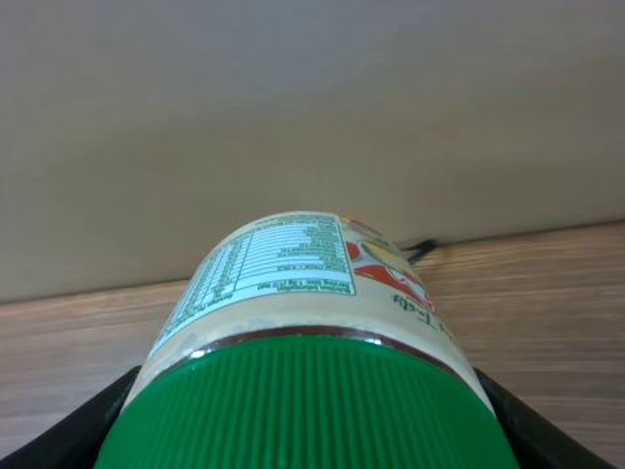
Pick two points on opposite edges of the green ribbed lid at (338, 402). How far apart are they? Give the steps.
Actual size: about 5.6 cm
Edge pixels: (132, 402), (481, 402)
Apparent size = 481 - 132 = 349 px
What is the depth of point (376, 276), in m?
0.085
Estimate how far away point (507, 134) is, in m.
0.215
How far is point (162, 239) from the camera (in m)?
0.301
